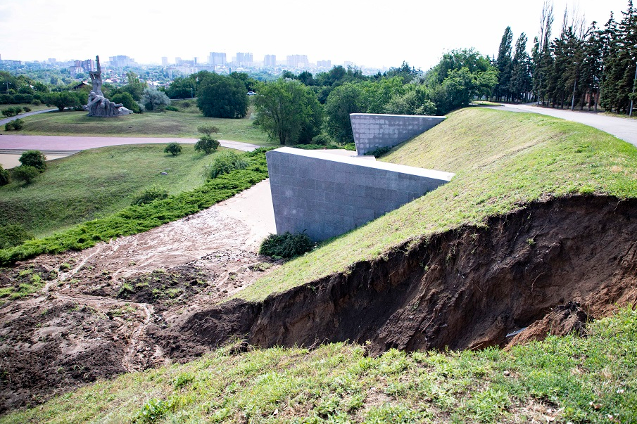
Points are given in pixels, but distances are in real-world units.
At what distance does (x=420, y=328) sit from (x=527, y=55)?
50.5 m

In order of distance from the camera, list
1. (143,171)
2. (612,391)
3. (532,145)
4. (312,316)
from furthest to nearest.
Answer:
(143,171) → (532,145) → (312,316) → (612,391)

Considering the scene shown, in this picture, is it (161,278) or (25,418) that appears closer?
(25,418)

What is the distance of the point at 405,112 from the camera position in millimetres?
30016

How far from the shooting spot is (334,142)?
40.8 m

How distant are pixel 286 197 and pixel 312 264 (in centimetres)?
481

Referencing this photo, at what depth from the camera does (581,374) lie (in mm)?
4430

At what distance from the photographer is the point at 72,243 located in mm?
15938

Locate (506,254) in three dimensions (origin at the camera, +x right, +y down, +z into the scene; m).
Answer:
(3.07, 0.70, 6.51)

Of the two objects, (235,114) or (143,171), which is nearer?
(143,171)

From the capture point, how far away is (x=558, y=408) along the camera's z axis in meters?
4.08

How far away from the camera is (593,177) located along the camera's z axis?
23.3 ft

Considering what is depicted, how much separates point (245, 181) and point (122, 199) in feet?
29.9

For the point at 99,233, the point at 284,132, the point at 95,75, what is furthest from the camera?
the point at 95,75

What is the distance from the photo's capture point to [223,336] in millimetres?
8789

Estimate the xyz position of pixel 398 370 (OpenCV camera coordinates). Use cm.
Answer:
(108, 214, 537)

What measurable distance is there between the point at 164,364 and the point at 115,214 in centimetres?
1358

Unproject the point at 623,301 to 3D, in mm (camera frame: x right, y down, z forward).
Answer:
(4049, 1188, 5297)

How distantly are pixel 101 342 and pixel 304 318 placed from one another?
5.13m

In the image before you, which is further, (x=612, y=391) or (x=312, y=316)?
(x=312, y=316)

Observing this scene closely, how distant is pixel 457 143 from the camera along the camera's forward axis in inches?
738

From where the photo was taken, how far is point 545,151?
389 inches

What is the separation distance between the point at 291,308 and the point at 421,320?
9.77 ft
